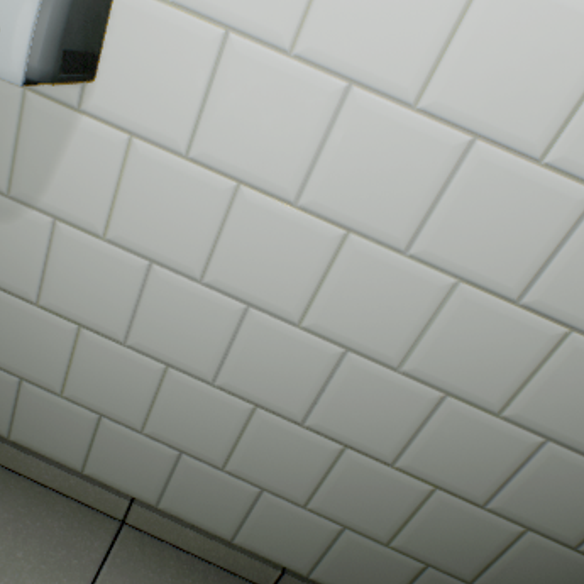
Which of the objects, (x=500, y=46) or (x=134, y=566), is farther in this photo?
(x=134, y=566)

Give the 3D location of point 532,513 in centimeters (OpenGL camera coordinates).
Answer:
(58, -56, -140)

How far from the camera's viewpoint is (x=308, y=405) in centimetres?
135

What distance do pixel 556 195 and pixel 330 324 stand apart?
0.49 meters

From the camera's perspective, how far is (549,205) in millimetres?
1132

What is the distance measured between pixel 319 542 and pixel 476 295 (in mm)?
831

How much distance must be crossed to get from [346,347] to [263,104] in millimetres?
558

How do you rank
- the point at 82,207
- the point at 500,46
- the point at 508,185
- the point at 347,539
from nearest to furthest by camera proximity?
the point at 500,46 < the point at 508,185 < the point at 82,207 < the point at 347,539

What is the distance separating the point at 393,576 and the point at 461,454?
0.47 m

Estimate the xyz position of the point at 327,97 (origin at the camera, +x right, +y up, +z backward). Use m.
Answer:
(0.06, 0.36, -1.09)

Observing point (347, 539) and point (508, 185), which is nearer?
point (508, 185)

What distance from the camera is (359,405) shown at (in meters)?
1.34

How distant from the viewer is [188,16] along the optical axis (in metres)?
1.06

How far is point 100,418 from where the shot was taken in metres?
1.44

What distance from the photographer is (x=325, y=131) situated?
3.65 feet

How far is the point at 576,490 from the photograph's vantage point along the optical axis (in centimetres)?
136

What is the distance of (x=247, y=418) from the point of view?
54.6 inches

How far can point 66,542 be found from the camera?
4.65ft

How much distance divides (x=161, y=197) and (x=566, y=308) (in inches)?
34.3

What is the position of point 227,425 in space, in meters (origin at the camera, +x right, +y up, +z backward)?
(-0.18, -0.36, -1.40)

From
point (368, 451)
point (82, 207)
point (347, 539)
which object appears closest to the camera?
point (82, 207)

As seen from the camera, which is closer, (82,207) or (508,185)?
(508,185)

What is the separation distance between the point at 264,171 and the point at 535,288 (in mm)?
598
